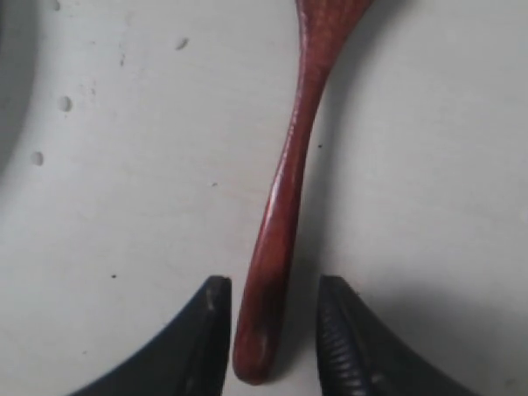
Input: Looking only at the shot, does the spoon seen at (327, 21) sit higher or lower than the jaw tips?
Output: higher
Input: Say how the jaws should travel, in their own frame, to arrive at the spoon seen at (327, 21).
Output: right by 0.016 m, up by 0.074 m, forward by 0.038 m
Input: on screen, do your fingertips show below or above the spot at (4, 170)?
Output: below
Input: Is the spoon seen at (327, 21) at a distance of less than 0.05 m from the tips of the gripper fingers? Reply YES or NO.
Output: NO
